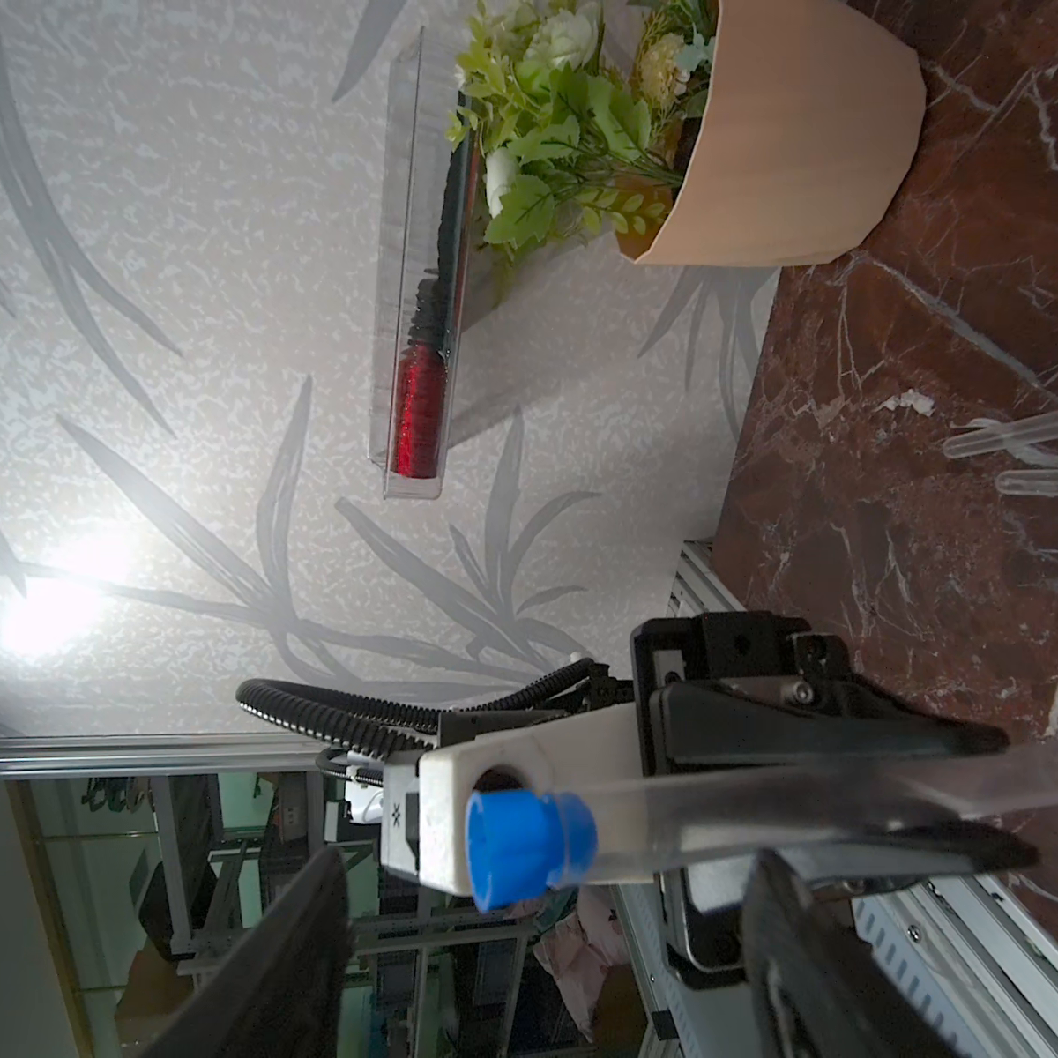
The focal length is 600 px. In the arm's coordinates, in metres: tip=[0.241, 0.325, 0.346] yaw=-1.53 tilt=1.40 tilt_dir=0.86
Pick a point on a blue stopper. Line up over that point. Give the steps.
Blue stopper: pixel (527, 835)
Where the gripper would land: (543, 873)
Gap right in the picture ≈ -0.001 m
Gap up in the picture ≈ 0.005 m
Picture right, in the arm's axes = (cos(yaw), sin(yaw)) = (cos(-1.53), sin(-1.53)) = (0.041, -0.999)
Picture up, in the arm's axes = (-sin(yaw), cos(yaw)) = (0.999, 0.041)
Move = gap right × picture right + gap up × picture up = -0.001 × (0.041, -0.999) + 0.005 × (0.999, 0.041) = (0.005, 0.001) m
New position = tip + move = (0.241, 0.325) + (0.005, 0.001) = (0.246, 0.326) m
Distance to move = √(0.005² + 0.001²) = 0.005 m
Already lined up (within 0.02 m)? 0.005 < 0.02, so yes
